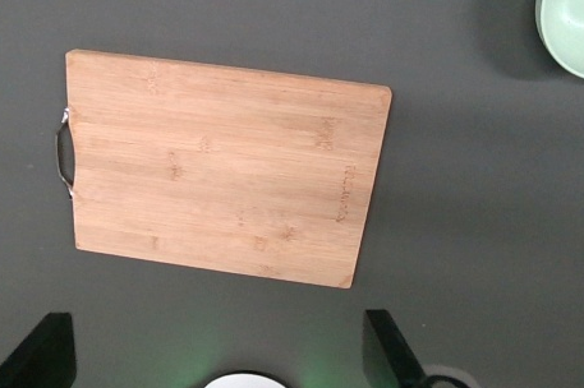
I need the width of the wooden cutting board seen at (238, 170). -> 32.5 cm
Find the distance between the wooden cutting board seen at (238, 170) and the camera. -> 53.1 cm
